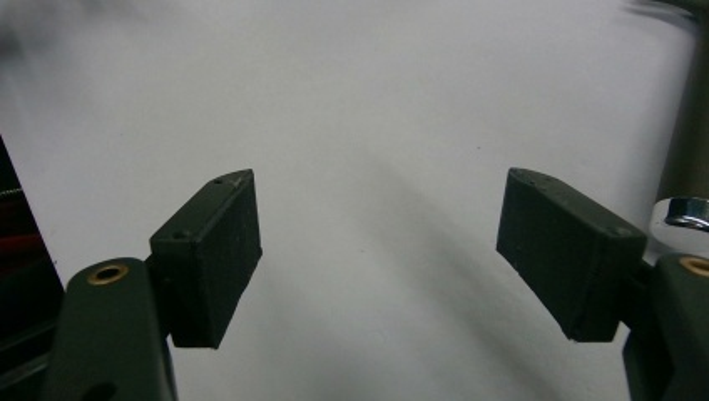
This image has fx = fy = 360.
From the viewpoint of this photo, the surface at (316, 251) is 16 cm away.
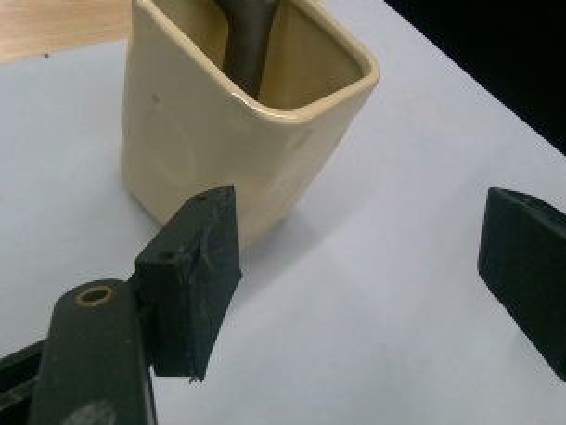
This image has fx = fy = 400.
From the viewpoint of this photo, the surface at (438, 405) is 21 cm away.
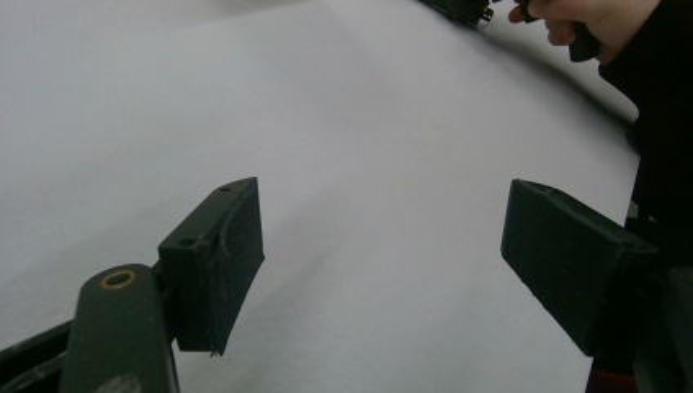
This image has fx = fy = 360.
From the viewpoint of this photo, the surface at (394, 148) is 23 cm away.
